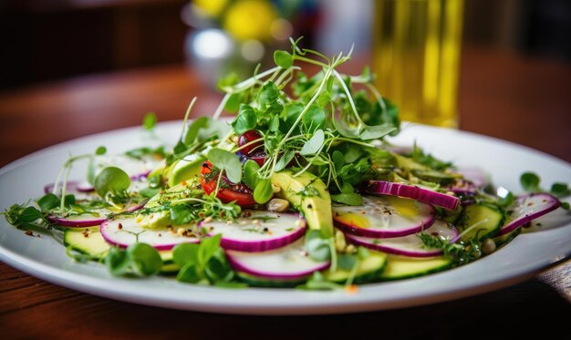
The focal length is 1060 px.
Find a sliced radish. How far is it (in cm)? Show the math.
Location: (409, 242)
Endpoints: (348, 241), (457, 235)
Apparent span = √((457 - 348)² + (241 - 235)²) = 109 px
Real span ≈ 4.5 cm
Depth = focal length · real span / apparent span = 1060 · 4.5 / 109 = 43.8 cm
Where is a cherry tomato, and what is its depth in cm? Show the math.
Location: (226, 191)
Endpoints: (201, 173), (254, 204)
Apparent span = √((254 - 201)² + (204 - 173)²) = 61 px
Real span ≈ 2.6 cm
Depth = focal length · real span / apparent span = 1060 · 2.6 / 61 = 45.2 cm
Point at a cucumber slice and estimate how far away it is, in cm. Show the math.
Location: (413, 266)
Endpoints: (382, 272), (451, 262)
Apparent span = √((451 - 382)² + (272 - 262)²) = 70 px
Real span ≈ 2.8 cm
Depth = focal length · real span / apparent span = 1060 · 2.8 / 70 = 42.4 cm
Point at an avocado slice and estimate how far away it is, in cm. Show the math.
Location: (306, 199)
Endpoints: (282, 171), (332, 235)
Apparent span = √((332 - 282)² + (235 - 171)²) = 81 px
Real span ≈ 3.4 cm
Depth = focal length · real span / apparent span = 1060 · 3.4 / 81 = 44.5 cm
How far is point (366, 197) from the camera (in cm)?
47.1
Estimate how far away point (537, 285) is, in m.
0.449
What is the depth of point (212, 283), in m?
0.404
